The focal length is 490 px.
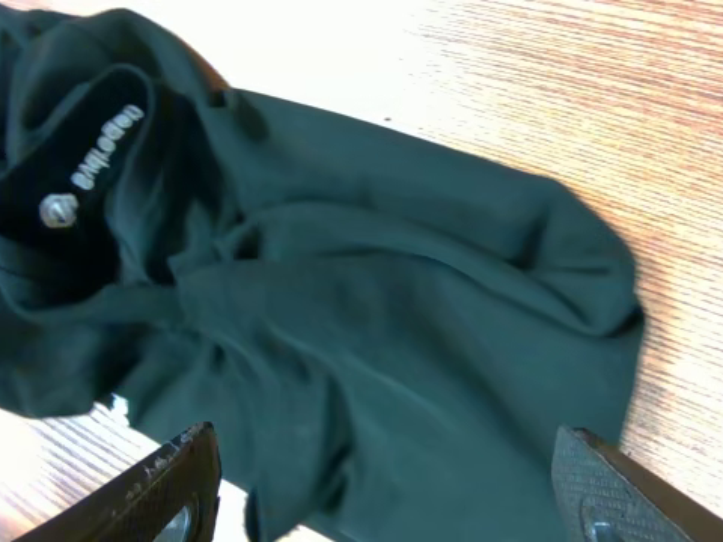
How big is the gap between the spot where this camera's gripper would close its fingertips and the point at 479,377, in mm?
119

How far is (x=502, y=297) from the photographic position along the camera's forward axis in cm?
20.0

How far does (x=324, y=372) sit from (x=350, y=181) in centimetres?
9.0

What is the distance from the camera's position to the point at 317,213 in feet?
0.752

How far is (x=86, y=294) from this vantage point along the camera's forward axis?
260 millimetres

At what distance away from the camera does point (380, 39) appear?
0.743 feet

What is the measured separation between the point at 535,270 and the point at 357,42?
13.4 cm

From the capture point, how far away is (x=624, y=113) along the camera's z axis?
18.9 cm

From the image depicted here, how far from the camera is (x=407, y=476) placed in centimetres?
21.9

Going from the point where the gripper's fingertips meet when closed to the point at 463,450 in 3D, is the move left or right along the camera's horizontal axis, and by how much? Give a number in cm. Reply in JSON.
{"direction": "right", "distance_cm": 3.7}

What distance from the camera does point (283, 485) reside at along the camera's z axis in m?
0.236

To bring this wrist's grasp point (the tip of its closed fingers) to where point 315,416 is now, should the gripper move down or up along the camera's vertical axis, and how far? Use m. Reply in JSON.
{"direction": "down", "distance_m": 0.033}

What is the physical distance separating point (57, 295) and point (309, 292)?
130mm

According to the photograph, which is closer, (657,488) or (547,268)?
(657,488)

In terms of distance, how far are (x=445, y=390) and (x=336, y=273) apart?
7.0 cm

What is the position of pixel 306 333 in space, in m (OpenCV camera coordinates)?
(-0.024, 0.028, 0.223)

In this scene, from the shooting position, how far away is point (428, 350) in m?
0.210

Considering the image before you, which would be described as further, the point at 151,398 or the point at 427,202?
the point at 151,398

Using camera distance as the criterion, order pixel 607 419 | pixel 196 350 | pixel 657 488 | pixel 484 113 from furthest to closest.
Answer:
pixel 196 350, pixel 484 113, pixel 607 419, pixel 657 488

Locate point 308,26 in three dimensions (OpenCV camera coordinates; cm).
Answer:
(-2.6, -12.0, 24.0)

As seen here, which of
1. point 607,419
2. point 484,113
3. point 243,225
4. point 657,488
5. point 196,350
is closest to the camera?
point 657,488

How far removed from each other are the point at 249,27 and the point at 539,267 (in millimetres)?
187

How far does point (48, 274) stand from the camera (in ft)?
0.806

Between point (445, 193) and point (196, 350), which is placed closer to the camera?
point (445, 193)

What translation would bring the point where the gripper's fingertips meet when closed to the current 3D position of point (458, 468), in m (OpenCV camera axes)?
(0.035, 0.051, 0.113)

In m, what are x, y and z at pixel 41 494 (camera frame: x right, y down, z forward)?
(-0.207, 0.145, 0.331)

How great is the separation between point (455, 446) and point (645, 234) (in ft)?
0.388
